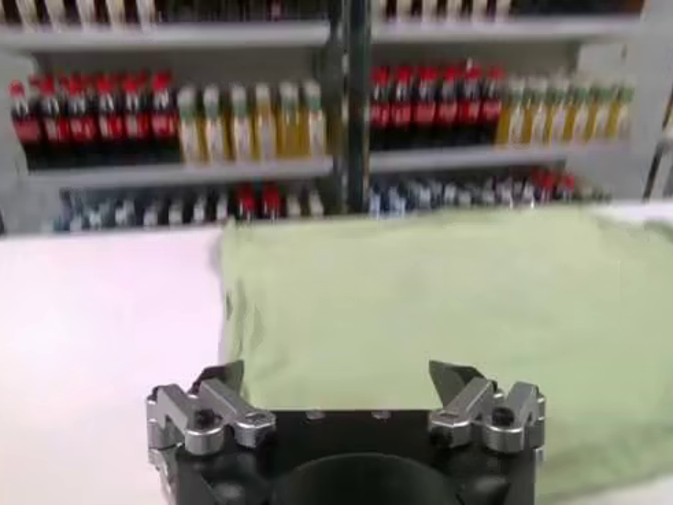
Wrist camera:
<question>For this image, is the camera closer to the point at <325, 357> or not, when compared with the point at <269, 238>?</question>
<answer>yes</answer>
<question>Is the point at <609, 408> at a shallower depth than the point at <274, 69>?</question>
<answer>yes</answer>
<question>Let me know the depth of the point at <292, 179>. A rough figure will do.</question>
<answer>roughly 5 feet</answer>
<question>what depth is the point at <439, 45> at
A rough figure will do.</question>
<answer>roughly 5 feet</answer>
